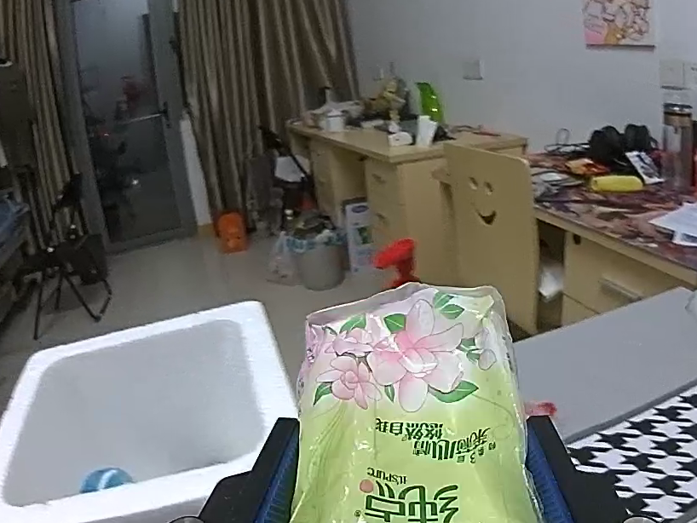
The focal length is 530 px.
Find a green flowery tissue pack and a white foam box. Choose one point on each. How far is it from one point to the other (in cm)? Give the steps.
Green flowery tissue pack: pixel (414, 497), depth ≈ 10.1 cm
White foam box: pixel (177, 405), depth ≈ 33.5 cm
Offset in the image plane ≈ 16.8 cm
Depth offset = 33.5 − 10.1 = 23.4 cm
Straight-line distance = √(offset in the image plane² + depth offset²) = √(16.8² + 23.4²) = 28.8 cm
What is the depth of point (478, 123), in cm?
229.6
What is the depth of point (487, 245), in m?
1.305
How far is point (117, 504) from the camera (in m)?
0.179
